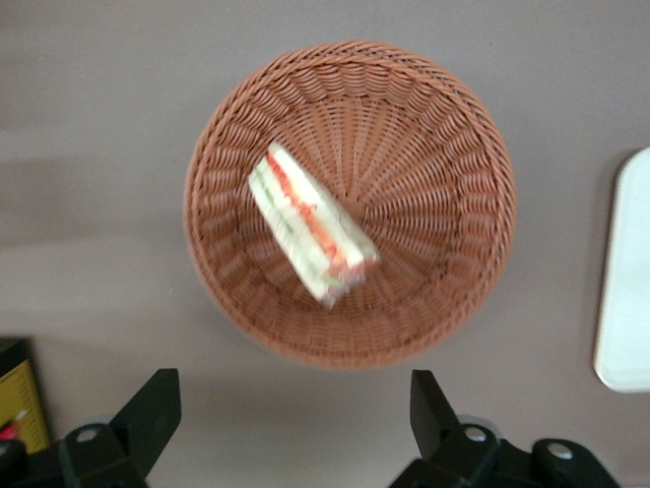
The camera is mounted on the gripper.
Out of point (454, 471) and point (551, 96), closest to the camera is point (454, 471).
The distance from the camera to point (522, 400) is 45.6 cm.
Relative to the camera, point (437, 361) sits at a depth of 44.5 cm.
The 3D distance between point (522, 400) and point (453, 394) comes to 8.1 cm.
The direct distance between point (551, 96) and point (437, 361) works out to 29.5 cm.
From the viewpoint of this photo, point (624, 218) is 39.5 cm away.
